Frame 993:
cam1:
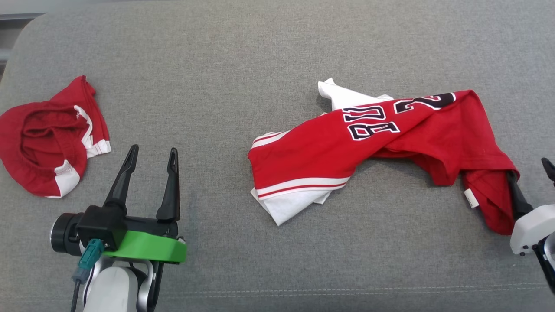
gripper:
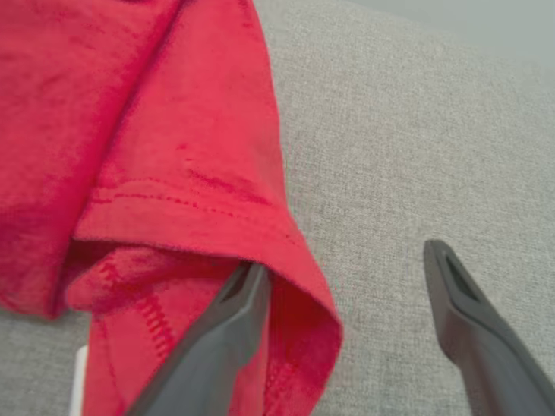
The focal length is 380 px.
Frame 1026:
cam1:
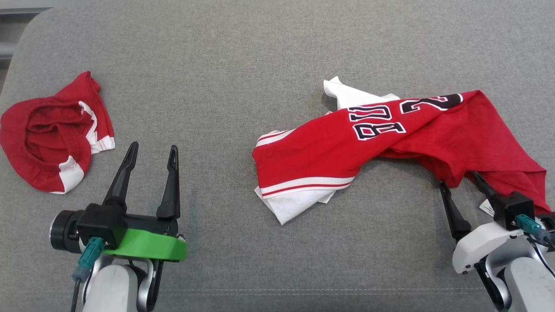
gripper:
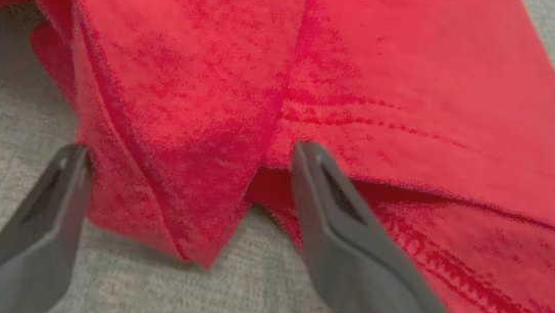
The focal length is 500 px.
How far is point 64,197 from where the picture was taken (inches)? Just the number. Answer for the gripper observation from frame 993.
4.4
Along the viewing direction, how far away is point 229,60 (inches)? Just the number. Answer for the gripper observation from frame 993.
5.2
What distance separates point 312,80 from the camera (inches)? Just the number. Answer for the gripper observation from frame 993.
9.0
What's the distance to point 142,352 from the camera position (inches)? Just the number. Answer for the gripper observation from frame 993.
3.9
